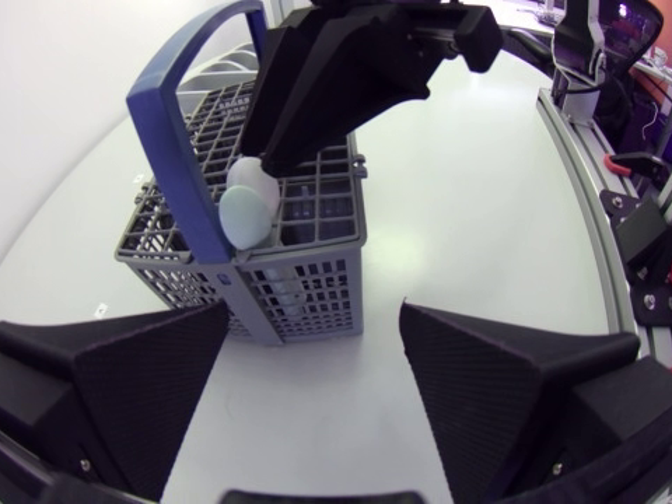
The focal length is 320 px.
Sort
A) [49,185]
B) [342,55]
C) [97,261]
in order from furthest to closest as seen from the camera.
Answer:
[49,185], [97,261], [342,55]

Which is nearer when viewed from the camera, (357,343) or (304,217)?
(304,217)

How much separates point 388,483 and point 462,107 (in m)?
0.501

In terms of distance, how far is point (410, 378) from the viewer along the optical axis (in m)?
0.218

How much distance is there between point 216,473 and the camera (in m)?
0.181

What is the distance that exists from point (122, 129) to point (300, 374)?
65.6 centimetres

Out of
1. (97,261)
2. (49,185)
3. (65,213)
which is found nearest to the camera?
(97,261)

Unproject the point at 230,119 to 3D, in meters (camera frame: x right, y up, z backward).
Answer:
(-0.087, 0.108, -0.235)

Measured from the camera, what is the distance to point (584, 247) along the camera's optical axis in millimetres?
264

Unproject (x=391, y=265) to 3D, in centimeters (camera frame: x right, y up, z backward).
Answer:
(4.9, -1.2, -28.0)

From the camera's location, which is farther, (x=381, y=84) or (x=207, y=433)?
(x=207, y=433)

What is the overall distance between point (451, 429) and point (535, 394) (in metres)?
0.035

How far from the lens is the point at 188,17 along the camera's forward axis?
0.688 metres

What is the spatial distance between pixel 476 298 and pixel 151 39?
3.021ft

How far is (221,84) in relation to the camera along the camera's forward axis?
0.518m

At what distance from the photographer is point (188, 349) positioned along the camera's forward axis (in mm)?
74

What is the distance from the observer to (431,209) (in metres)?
0.316

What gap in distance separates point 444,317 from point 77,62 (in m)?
0.790

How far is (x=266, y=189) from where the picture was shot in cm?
14.9

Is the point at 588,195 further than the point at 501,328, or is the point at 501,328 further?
the point at 588,195

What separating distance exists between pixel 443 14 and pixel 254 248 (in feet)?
0.463

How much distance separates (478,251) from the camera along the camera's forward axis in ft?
0.916

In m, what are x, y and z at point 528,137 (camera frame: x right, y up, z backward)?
(0.285, 0.160, -0.381)
